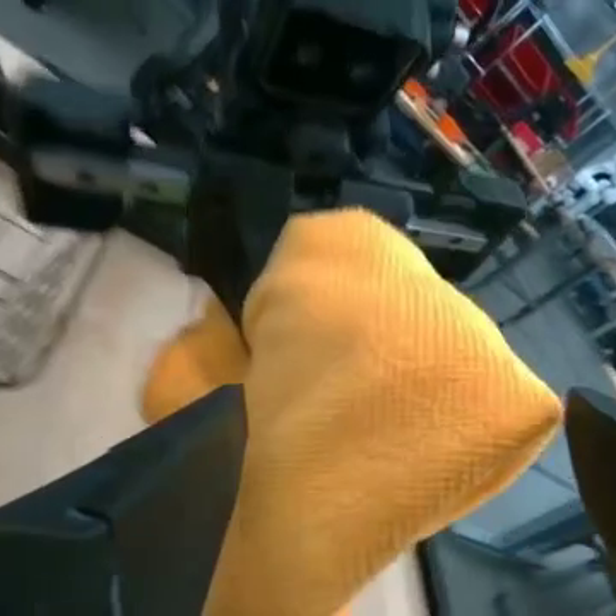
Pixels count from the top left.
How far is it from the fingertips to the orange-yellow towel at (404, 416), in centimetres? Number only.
0.3
